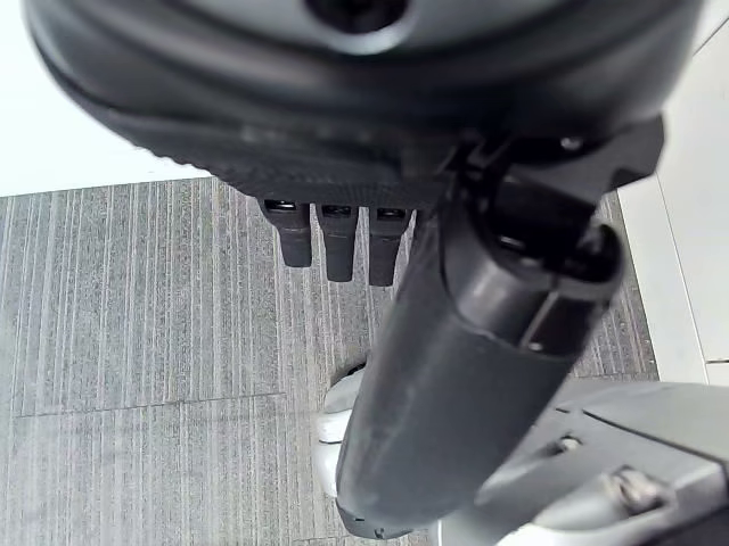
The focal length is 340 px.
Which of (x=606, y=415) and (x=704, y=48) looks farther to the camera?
(x=704, y=48)

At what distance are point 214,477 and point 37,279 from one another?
52.0cm

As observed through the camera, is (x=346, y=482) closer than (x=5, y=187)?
Yes

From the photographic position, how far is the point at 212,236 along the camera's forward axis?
0.685 meters

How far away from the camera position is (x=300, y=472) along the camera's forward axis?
1.989ft

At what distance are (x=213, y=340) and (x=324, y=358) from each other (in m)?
0.211

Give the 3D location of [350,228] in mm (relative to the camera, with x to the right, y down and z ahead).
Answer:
(-12, -22, 131)

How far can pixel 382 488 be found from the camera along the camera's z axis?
0.304ft

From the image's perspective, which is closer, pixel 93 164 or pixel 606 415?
pixel 606 415

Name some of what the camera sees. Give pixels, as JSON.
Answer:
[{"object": "grey plank floor", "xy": [136, 308]}]

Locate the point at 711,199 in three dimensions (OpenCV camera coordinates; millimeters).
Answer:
(466, -123, 484)

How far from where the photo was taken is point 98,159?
0.629m

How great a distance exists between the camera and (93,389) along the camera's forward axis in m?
0.635

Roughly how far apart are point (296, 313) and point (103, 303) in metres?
0.372

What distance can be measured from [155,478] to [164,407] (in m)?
0.119

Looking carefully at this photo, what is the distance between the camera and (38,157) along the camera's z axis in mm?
601

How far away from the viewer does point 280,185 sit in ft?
0.246

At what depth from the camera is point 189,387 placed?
2.084ft
